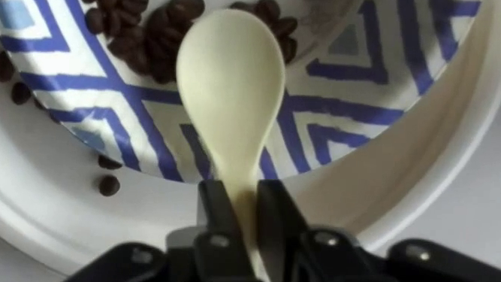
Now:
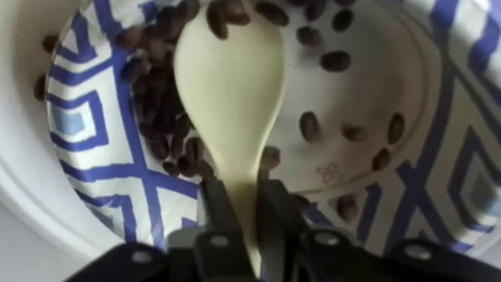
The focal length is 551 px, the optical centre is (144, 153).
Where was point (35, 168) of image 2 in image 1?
[15, 174]
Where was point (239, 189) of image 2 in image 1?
moved
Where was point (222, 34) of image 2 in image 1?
out of view
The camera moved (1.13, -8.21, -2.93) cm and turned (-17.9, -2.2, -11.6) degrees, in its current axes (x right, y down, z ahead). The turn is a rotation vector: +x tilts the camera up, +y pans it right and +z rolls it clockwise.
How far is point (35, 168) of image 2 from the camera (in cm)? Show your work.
In image 1: (15, 174)
Lens distortion: small
Corrected for the turn = (15, 174) rotated by (17.9, 2.2, 11.6) degrees = (48, -26)
Shift in y = -26 - 168 = -194 px
Pixels from centre = -26 - 153 = -179 px
Depth = (focal length * move down - pixels from centre * move ahead) / shift = (551 * (-8.21) - (-179) * (-2.93)) / (-194) = (-4523.71 - 524.47) / (-194) = -5048.18 / (-194) = 26.0 cm
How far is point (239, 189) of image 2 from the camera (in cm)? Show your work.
In image 1: it moved, so can't triangulate
Depth ~ 16.5 cm
